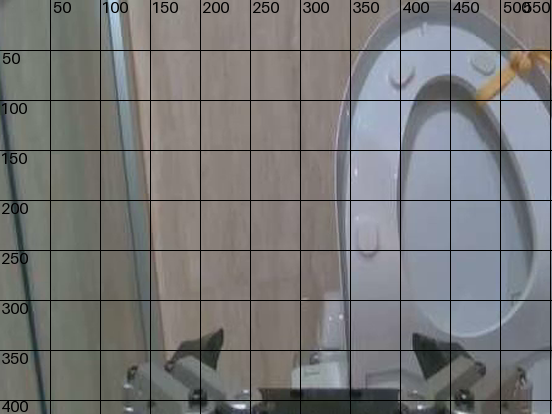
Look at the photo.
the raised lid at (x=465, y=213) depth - 61.8cm.
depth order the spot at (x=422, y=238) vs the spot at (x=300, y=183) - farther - The spot at (x=300, y=183).
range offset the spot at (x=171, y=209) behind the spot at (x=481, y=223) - 31.0cm.
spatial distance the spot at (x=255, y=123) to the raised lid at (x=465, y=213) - 47.6cm.
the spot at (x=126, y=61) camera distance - 87.6cm.
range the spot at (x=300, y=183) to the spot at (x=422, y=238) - 34.6cm.
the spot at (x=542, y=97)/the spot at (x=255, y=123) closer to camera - The spot at (x=542, y=97).
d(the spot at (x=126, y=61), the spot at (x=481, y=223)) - 74.2cm.
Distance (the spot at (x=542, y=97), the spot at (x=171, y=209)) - 74.4cm.
